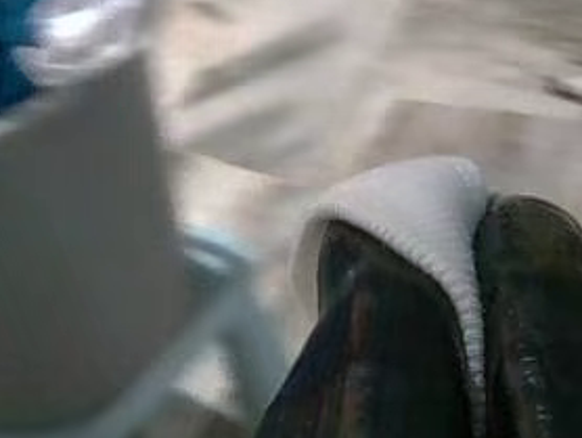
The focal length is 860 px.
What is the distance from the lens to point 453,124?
51.51 inches

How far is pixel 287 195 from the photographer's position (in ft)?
4.051

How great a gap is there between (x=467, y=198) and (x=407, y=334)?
0.088ft

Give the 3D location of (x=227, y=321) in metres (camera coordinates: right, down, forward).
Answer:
(-0.055, 0.090, 0.764)

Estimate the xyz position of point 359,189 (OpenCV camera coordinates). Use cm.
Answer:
(0.7, -0.3, 8.9)

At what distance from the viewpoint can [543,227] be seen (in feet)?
0.268

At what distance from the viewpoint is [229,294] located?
75.4 cm

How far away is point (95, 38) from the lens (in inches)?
18.89

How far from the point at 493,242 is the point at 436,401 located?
24 millimetres

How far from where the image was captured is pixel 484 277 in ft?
0.249

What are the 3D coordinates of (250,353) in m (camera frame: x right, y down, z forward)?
(-0.038, 0.129, 0.836)

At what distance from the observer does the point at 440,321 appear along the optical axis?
0.069 meters

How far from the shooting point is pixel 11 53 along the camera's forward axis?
475mm

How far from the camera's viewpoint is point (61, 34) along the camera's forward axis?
47.3 cm

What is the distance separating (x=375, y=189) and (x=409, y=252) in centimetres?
1.3
